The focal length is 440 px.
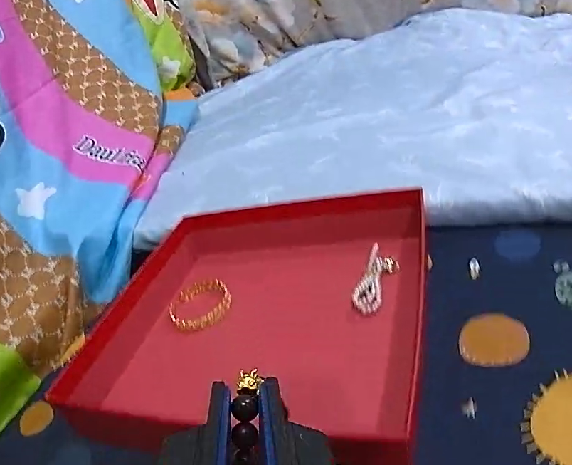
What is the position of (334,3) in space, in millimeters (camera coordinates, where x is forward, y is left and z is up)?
(1014, -131, 586)

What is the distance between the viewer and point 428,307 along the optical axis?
1.009 ft

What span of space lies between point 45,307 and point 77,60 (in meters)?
0.470

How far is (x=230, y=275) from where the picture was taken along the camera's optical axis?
1.357 feet

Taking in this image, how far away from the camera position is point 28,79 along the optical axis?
1.830ft

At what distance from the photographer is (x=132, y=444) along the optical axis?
0.254 m

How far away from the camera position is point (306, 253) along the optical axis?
40.9 cm

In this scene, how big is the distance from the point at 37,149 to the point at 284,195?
36.0cm

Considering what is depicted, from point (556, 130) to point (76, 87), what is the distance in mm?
689

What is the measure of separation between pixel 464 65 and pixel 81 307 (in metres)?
0.733

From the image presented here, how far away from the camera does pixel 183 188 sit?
539 millimetres

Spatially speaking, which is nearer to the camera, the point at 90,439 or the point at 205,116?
the point at 90,439

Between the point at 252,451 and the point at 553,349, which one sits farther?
the point at 553,349

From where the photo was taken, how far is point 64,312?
0.407 m

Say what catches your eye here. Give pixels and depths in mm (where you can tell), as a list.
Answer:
- red tray [413,349]
- pale blue cover [491,129]: 470 mm
- gold bracelet [200,303]
- dark bead bracelet [245,439]

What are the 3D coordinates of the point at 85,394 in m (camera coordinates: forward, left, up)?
(0.290, 0.149, -0.119)

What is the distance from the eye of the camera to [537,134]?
434mm
